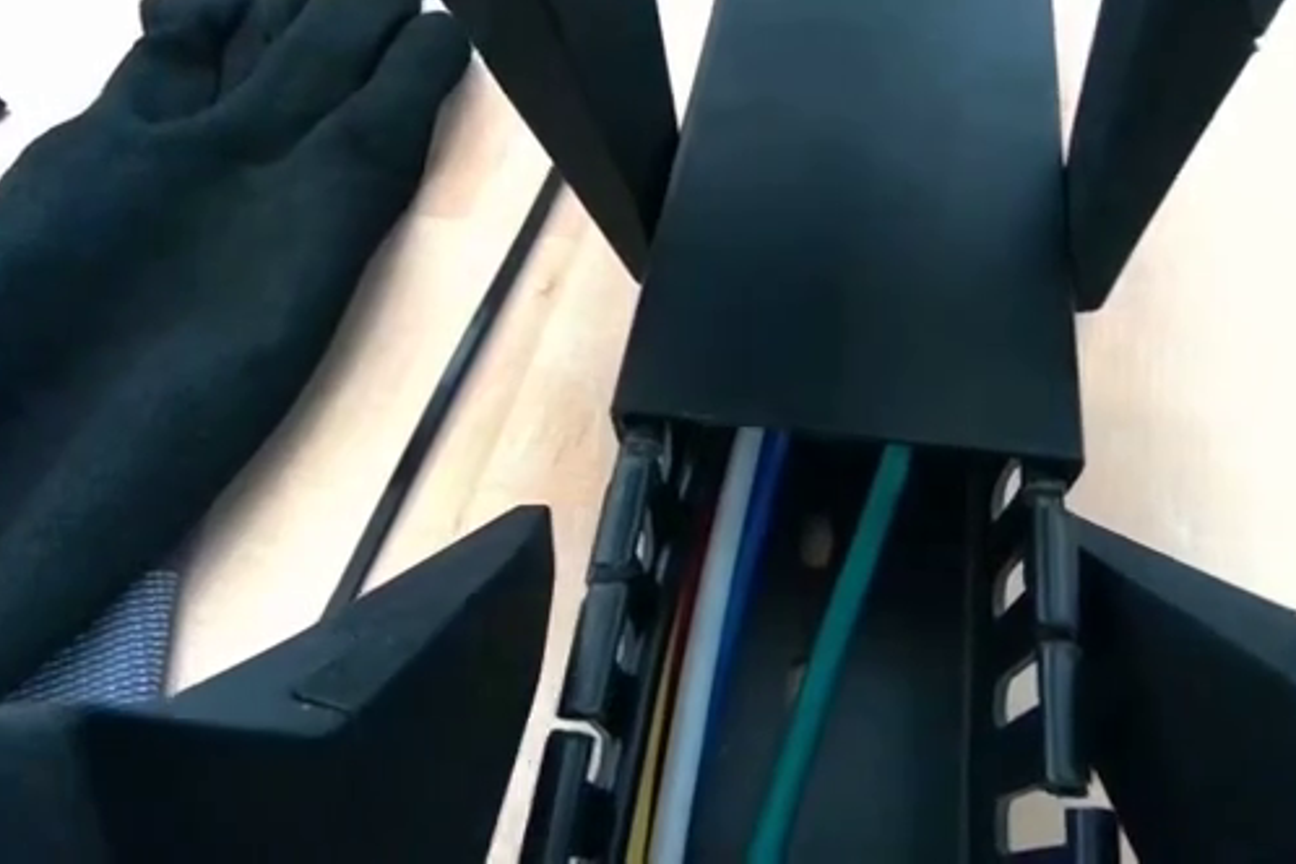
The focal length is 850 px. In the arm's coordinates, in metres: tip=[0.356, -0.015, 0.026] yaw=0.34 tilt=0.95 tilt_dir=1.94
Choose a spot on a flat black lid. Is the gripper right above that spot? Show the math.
Flat black lid: pixel (860, 173)
Where the gripper would land: (800, 552)
Offset right in the picture ≈ 0.009 m
Offset up in the picture ≈ 0.036 m
Picture right, in the arm's axes = (cos(yaw), sin(yaw)) = (cos(0.34), sin(0.34)) = (0.943, 0.333)
Picture up, in the arm's axes = (-sin(yaw), cos(yaw)) = (-0.333, 0.943)
Move = offset right × picture right + offset up × picture up = 0.009 × (0.943, 0.333) + 0.036 × (-0.333, 0.943) = (-0.004, 0.037) m
New position = tip + move = (0.356, -0.015) + (-0.004, 0.037) = (0.352, 0.022) m
Distance to move = √((-0.004)² + 0.037²) = 0.037 m
Lined up (within 0.02 m)? 0.037 ≥ 0.02, so no
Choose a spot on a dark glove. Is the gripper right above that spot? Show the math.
Dark glove: pixel (118, 318)
Where the gripper would land: (800, 552)
Offset right in the picture ≈ -0.124 m
Offset up in the picture ≈ 0.054 m
Picture right, in the arm's axes = (cos(yaw), sin(yaw)) = (cos(0.34), sin(0.34)) = (0.943, 0.333)
Picture up, in the arm's axes = (-sin(yaw), cos(yaw)) = (-0.333, 0.943)
Move = offset right × picture right + offset up × picture up = -0.124 × (0.943, 0.333) + 0.054 × (-0.333, 0.943) = (-0.135, 0.010) m
New position = tip + move = (0.356, -0.015) + (-0.135, 0.010) = (0.221, -0.005) m
Distance to move = √((-0.135)² + 0.010²) = 0.135 m
Lined up (within 0.02 m)? 0.135 ≥ 0.02, so no
